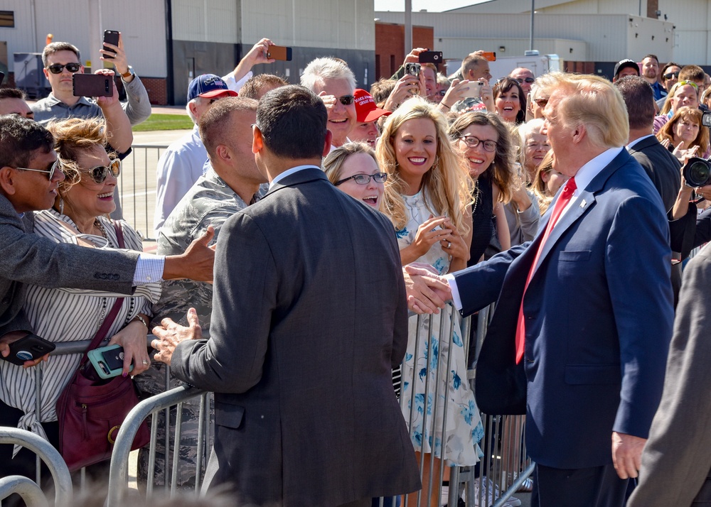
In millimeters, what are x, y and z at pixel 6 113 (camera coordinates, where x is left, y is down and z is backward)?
(2234, -898, -5141)

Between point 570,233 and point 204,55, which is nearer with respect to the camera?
point 570,233

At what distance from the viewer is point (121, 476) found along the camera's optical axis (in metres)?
2.39

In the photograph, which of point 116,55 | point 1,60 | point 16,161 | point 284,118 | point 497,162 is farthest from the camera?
point 1,60

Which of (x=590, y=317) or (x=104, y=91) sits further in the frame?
(x=104, y=91)

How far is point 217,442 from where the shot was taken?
2531 millimetres

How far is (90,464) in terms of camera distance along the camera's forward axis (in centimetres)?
317

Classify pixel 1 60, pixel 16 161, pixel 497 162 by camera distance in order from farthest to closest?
pixel 1 60
pixel 497 162
pixel 16 161

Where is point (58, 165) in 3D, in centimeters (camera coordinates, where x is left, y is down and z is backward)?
(119, -35, -323)

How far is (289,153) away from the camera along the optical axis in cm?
253

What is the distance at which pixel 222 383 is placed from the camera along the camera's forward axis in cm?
241

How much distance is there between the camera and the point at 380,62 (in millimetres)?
49031

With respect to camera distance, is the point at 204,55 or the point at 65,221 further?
the point at 204,55

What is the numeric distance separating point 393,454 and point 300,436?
1.12 ft

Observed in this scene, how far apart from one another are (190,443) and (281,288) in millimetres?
1228

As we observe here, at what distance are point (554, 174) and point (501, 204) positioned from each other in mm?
726

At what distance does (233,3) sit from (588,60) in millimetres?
24935

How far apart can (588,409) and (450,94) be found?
4555 millimetres

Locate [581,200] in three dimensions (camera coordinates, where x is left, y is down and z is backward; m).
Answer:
(-0.81, -0.19, -2.90)

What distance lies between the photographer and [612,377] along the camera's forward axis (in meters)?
2.84

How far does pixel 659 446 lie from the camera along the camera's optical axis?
193 centimetres

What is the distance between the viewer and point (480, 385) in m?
3.21

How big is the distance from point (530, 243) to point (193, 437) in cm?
157
